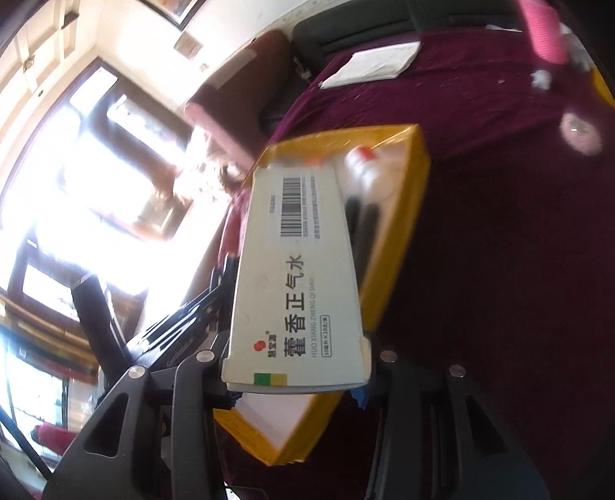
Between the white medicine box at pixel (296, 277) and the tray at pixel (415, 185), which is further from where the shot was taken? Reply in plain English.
Of the tray at pixel (415, 185) and the white medicine box at pixel (296, 277), the more distant from the viewpoint is the tray.
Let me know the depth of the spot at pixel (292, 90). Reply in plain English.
The spot at pixel (292, 90) lies at roughly 116.5cm from the camera.
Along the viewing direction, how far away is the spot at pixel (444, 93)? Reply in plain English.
In this image, the depth of the spot at pixel (444, 93) is roughly 22.2cm.
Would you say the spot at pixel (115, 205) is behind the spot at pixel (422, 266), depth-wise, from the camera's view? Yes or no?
Yes
